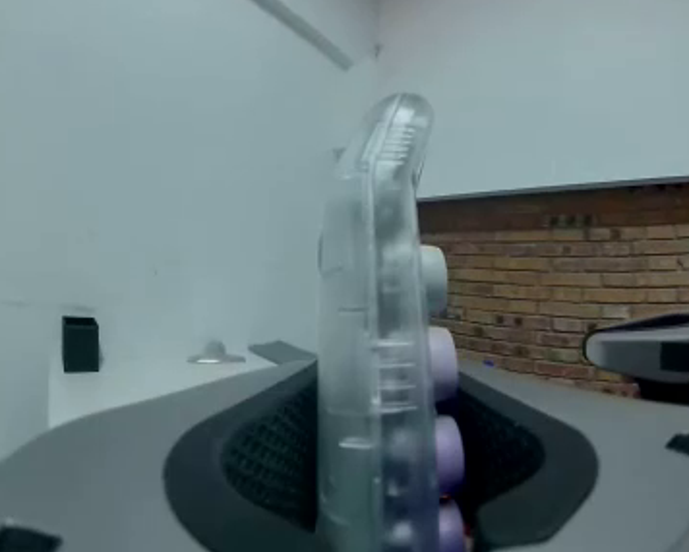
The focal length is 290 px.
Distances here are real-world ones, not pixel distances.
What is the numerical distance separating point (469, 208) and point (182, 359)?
4.494 ft

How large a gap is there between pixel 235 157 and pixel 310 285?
2.152 ft

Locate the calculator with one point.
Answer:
(382, 382)

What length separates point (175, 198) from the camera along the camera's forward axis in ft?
2.949

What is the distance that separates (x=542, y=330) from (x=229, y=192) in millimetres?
1420

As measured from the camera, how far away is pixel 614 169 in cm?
81.6

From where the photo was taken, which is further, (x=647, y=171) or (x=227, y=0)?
(x=227, y=0)

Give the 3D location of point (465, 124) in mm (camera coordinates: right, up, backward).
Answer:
(577, 715, -1199)

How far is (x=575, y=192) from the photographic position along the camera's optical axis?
3.331ft

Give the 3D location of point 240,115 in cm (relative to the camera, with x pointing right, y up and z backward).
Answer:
(-42.7, 61.8, -102.4)

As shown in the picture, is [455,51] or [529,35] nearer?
[529,35]

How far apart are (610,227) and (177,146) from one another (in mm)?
1715

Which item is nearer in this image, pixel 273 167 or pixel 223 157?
pixel 223 157

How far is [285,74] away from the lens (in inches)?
45.01

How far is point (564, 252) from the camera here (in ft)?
3.500

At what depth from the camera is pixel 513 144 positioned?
3.491 ft

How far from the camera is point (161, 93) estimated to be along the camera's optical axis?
794 millimetres

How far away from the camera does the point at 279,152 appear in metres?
1.184
